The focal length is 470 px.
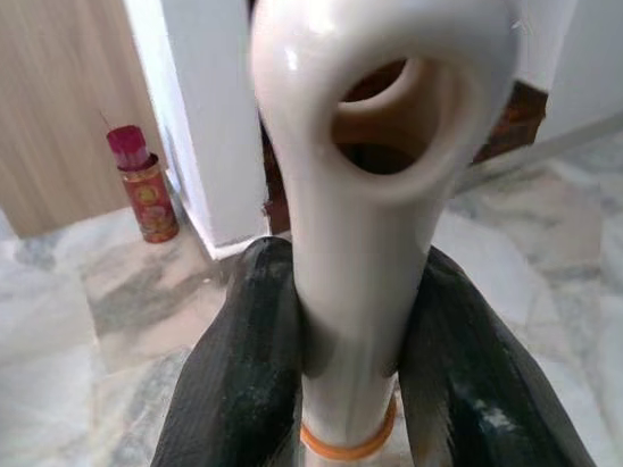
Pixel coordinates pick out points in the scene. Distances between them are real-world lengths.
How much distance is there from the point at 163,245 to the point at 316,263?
123.2cm

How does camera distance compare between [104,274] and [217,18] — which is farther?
[104,274]

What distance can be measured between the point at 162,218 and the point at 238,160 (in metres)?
0.360

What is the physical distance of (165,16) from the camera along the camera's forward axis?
0.773 meters

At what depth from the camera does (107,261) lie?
47.10 inches

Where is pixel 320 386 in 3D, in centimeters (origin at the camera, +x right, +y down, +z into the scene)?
(0.2, 3.0, 9.0)

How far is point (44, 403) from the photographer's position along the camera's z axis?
89.3cm

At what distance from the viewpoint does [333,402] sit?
9.2cm

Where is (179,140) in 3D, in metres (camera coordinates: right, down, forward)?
(-0.281, -0.198, 0.988)

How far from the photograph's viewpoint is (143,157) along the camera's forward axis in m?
1.108

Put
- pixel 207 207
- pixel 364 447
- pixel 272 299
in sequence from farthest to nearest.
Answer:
1. pixel 207 207
2. pixel 364 447
3. pixel 272 299

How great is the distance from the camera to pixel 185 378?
0.204ft

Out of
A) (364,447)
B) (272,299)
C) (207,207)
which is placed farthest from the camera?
(207,207)

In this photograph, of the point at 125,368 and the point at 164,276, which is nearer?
the point at 125,368

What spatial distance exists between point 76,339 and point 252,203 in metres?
0.481

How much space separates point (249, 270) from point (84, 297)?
1161 millimetres

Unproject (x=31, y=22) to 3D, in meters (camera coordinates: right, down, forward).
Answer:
(-0.607, -0.458, 1.005)

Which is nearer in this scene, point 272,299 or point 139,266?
point 272,299

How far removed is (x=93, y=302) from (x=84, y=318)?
5.0 centimetres

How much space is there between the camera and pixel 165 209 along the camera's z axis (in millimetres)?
1195

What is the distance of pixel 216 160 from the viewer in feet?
3.063

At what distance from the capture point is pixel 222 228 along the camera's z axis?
103.6 cm

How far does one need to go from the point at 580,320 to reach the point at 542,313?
75 millimetres
